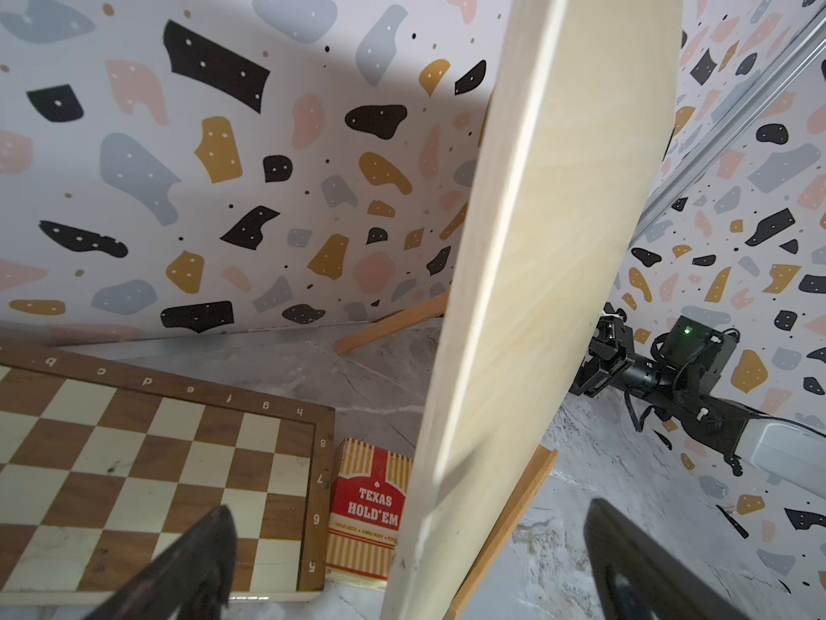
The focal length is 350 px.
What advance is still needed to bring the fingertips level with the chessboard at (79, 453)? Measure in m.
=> 0.079 meters
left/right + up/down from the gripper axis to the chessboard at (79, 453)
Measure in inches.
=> left: 7.3 inches and down: 2.3 inches
